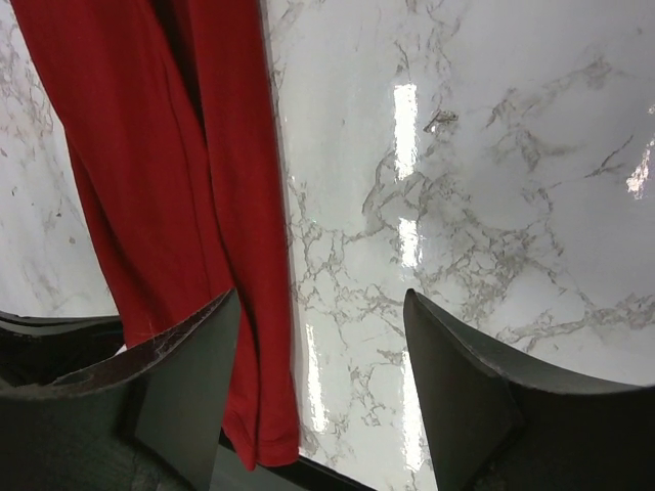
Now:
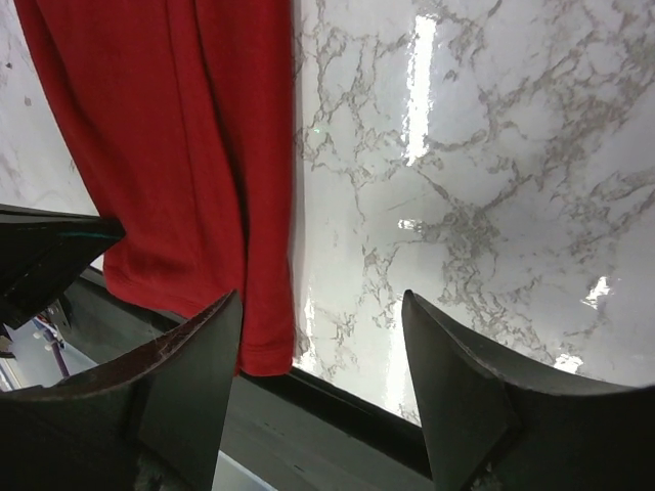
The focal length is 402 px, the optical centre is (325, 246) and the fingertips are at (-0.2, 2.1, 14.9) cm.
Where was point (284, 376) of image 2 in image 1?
[295, 464]
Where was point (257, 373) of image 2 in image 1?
[271, 464]
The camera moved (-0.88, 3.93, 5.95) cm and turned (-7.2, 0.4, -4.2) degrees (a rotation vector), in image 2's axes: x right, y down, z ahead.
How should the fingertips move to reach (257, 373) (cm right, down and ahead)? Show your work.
Match in image 1: (271, 464)
Lens distortion: small, but there's too little parallax to triangulate reliably
Depth: about 22.6 cm
Right of the camera = (x - centre x) * depth / focal length = (257 - 325) * 22.6 / 402 = -3.8 cm
Down from the camera = (y - centre y) * depth / focal length = (373 - 246) * 22.6 / 402 = 7.1 cm
Offset = (right, down, depth) - fingertips = (-3.8, 7.1, 22.6) - (-0.2, 2.1, 14.9) = (-3.6, 5.0, 7.7) cm
Would closing now pinch that exact spot? no
